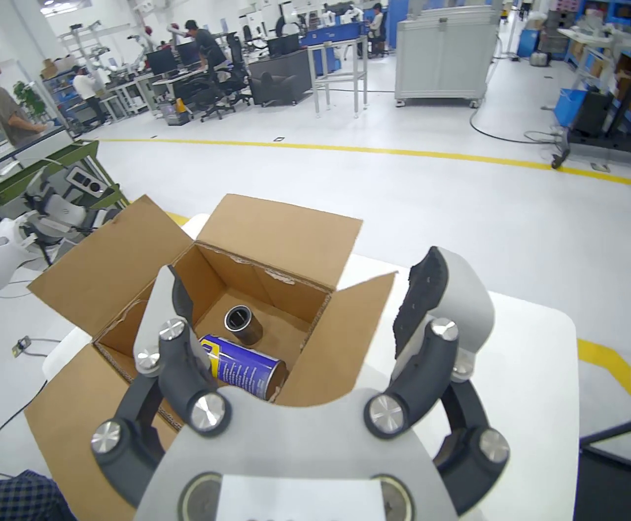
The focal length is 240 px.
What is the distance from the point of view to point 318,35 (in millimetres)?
2720

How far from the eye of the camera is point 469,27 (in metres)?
2.028

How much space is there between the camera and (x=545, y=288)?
3.301ft

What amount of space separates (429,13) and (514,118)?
4.509 feet

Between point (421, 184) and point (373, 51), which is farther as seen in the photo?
point (373, 51)

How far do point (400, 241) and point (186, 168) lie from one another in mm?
2401

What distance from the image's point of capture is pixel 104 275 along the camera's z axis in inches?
14.69

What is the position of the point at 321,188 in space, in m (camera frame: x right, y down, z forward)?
(0.096, -0.493, 1.916)

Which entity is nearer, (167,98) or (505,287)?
(505,287)

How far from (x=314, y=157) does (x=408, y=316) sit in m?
2.404

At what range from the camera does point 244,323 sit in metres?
0.419

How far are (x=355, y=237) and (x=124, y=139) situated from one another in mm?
4770

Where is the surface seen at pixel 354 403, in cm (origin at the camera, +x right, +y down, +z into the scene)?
(1.2, 4.1, 6.1)

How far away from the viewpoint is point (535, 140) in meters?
1.831

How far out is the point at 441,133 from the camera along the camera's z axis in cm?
219.0

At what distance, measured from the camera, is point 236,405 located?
59 mm

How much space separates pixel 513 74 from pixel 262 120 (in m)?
3.677

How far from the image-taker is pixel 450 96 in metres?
2.499

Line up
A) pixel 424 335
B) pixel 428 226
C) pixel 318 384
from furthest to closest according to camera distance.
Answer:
pixel 428 226 → pixel 318 384 → pixel 424 335

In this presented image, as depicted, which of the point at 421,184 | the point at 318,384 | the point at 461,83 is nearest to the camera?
the point at 318,384

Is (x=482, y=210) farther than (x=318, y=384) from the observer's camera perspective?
Yes

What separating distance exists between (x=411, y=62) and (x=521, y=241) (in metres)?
2.354

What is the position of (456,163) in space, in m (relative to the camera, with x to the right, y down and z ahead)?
(1.169, -0.682, 1.820)
